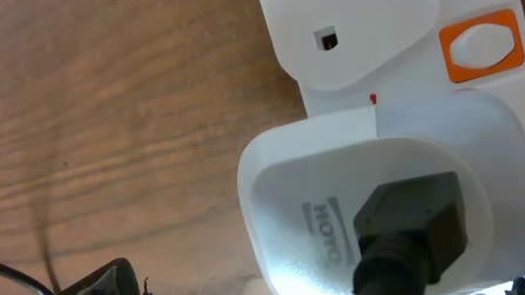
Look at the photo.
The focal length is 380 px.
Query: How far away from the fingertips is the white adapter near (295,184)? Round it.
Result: 3 cm.
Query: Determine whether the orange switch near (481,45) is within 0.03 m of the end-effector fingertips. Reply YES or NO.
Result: NO.
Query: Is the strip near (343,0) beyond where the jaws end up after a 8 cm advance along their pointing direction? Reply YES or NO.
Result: NO.
